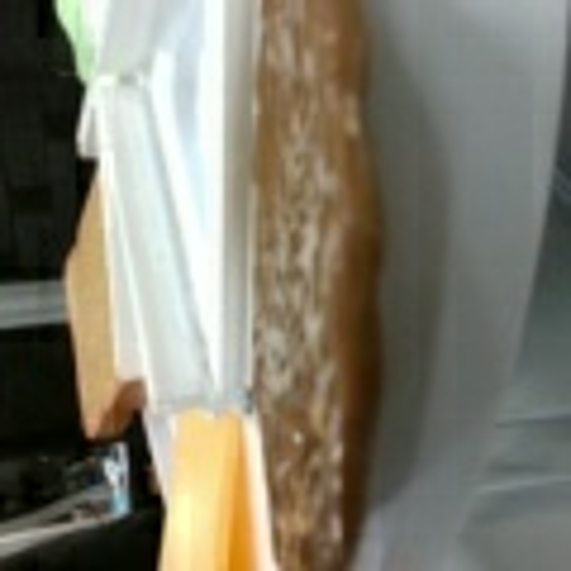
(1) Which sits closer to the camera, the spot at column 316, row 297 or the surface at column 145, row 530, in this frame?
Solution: the spot at column 316, row 297
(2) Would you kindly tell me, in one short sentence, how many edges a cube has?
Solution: A cube has twelve edges.
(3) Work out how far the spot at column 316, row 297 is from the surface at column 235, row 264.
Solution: approx. 6.5 cm
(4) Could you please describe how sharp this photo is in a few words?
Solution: Quite blurry and low-resolution
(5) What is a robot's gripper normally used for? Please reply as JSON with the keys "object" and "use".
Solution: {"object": "gripper", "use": "grasping and moving things"}
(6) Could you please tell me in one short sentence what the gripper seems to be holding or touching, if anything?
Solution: It seems to be up against a long brown item with pale speckles, though the blur makes it hard to tell whether it is gripped.
